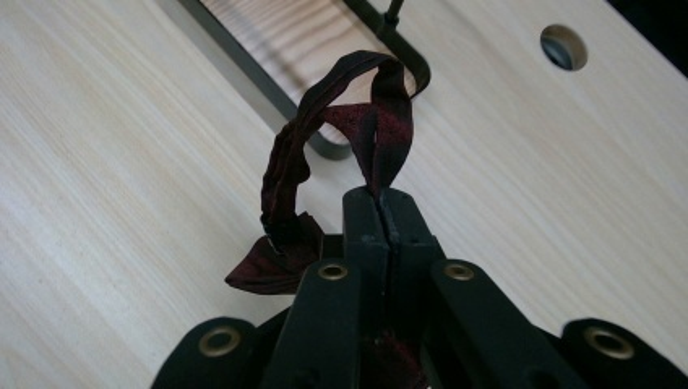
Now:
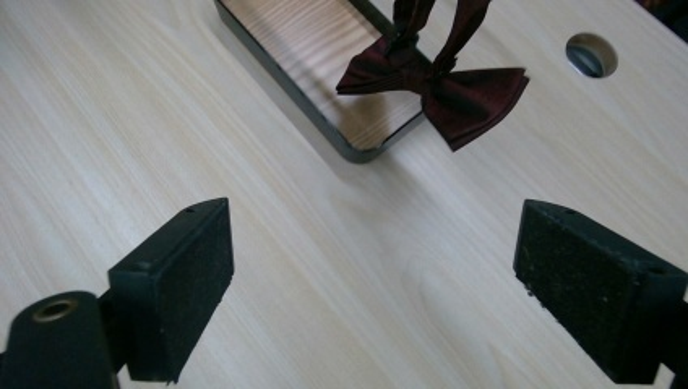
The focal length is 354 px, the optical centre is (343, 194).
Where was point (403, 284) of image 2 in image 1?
hidden
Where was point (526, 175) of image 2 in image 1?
[508, 171]
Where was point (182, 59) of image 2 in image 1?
[118, 33]
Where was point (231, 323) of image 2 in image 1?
hidden
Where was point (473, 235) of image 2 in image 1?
[458, 236]
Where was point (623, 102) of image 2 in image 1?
[594, 96]
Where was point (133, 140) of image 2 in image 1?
[56, 132]
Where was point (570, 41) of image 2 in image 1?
[543, 32]
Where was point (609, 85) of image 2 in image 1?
[581, 78]
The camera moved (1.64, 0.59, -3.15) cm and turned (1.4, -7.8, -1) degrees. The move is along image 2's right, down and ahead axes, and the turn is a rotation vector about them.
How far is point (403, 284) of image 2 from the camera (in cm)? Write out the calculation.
Same point in image 1: hidden, so can't triangulate
Depth by eye ≈ 25.7 cm
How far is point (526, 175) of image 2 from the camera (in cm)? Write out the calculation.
Same point in image 1: (508, 171)
Lens distortion: small
Corrected for the turn = (508, 171) rotated by (-1.4, 7.8, 1) degrees = (571, 182)
Shift in x = 571 − 526 = 45 px
Pixels from centre = 571 − 343 = 228 px
Depth = (focal length × move right − pixels from centre × move ahead) / shift = (354 × 1.64 − 228 × (-3.15)) / 45 = (580.56 − (-718.2)) / 45 = 1298.76 / 45 = 28.9 cm
